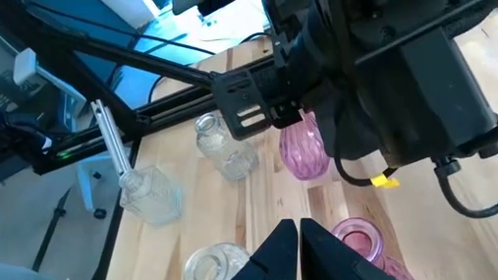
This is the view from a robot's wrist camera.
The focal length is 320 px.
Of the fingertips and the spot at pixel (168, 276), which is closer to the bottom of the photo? the spot at pixel (168, 276)
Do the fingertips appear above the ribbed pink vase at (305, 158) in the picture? no
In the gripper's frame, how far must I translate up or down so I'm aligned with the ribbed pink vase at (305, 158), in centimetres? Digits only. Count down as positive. +4.5
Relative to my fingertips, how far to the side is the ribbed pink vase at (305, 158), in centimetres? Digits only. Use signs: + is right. +3.0
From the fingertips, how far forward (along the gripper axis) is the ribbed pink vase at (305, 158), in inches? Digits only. 9.0
